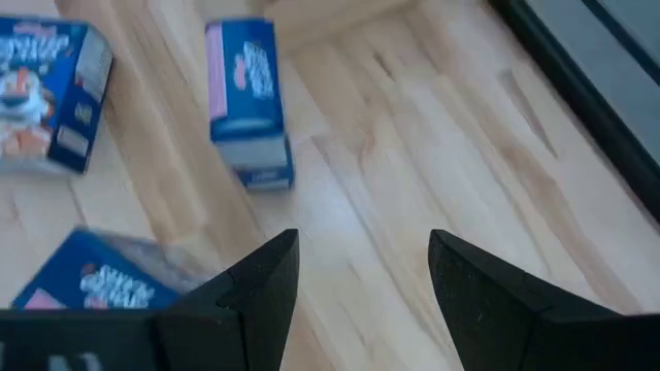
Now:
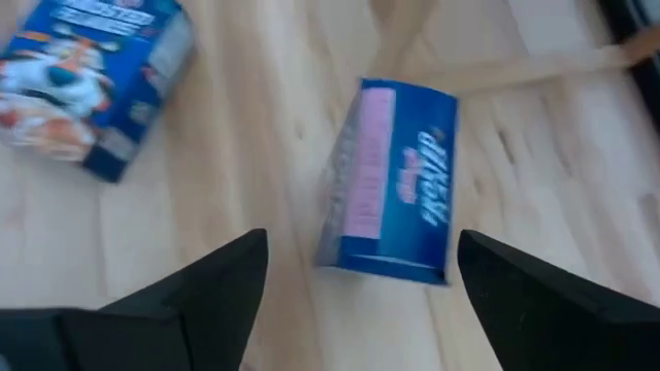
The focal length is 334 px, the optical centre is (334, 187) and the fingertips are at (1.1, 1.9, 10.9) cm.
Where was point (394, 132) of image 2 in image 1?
[224, 50]
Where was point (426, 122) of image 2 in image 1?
[247, 37]
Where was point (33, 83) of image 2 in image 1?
out of view
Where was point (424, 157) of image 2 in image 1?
[249, 58]
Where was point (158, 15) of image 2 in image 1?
[72, 37]
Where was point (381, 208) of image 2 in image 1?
[225, 95]
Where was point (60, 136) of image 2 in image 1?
[25, 141]
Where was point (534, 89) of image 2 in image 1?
[396, 15]
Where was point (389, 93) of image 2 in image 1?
[219, 29]
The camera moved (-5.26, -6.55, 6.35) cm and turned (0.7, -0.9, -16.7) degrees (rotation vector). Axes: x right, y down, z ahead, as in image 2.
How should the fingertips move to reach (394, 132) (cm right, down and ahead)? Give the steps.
Match in image 1: (224, 50)
Lens distortion: small
Without the rotation = (224, 50) rotated by (-0.7, 0.9, 16.7) degrees = (273, 30)
Parallax in x = 273 - 394 = -121 px
Pixels from centre = 273 - 334 = -61 px
Depth = (focal length * move right - pixels from centre * move ahead) / parallax = (334 * (-5.26) - (-61) * 6.35) / (-121) = (-1756.84 - (-387.35)) / (-121) = -1369.49 / (-121) = 11.3 cm
Right of the camera = (x - centre x) * depth / focal length = (394 - 334) * 11.3 / 334 = 2.0 cm
Down from the camera = (y - centre y) * depth / focal length = (132 - 187) * 11.3 / 334 = -1.9 cm
Offset = (right, down, depth) - fingertips = (2.0, -1.9, 11.3) - (1.1, 1.9, 10.9) = (0.9, -3.8, 0.4) cm
Would closing now pinch that exact spot? no
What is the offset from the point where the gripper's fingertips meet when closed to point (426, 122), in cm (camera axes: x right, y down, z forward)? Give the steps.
Match in image 1: (247, 37)
Lens distortion: small
Without the rotation = (247, 37) rotated by (-0.7, 0.9, 16.7) degrees = (299, 25)
Parallax in x = 299 - 426 = -127 px
Pixels from centre = 299 - 334 = -35 px
Depth = (focal length * move right - pixels from centre * move ahead) / parallax = (334 * (-5.26) - (-35) * 6.35) / (-127) = (-1756.84 - (-222.25)) / (-127) = -1534.59 / (-127) = 12.1 cm
Right of the camera = (x - centre x) * depth / focal length = (426 - 334) * 12.1 / 334 = 3.3 cm
Down from the camera = (y - centre y) * depth / focal length = (122 - 187) * 12.1 / 334 = -2.4 cm
Offset = (right, down, depth) - fingertips = (3.3, -2.4, 12.1) - (1.1, 1.9, 10.9) = (2.2, -4.3, 1.2) cm
Would closing now pinch that exact spot? no
